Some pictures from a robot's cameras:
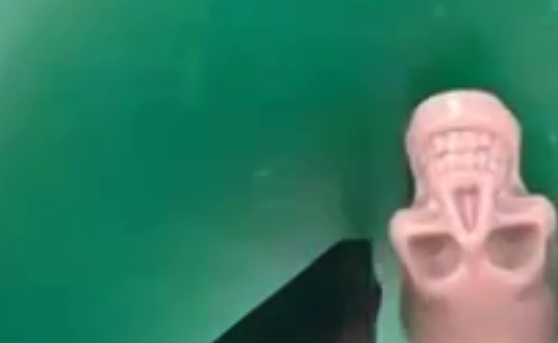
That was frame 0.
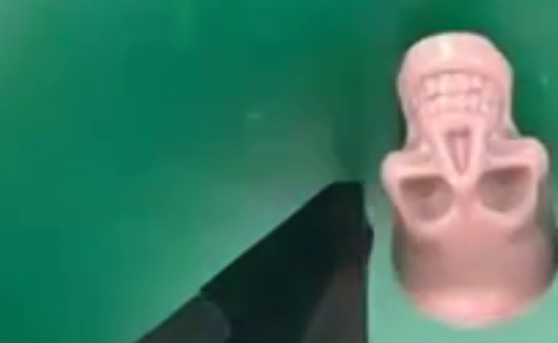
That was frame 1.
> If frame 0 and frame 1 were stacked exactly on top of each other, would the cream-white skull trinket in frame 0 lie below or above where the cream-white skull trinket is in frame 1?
below
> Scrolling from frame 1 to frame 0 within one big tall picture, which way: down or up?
up
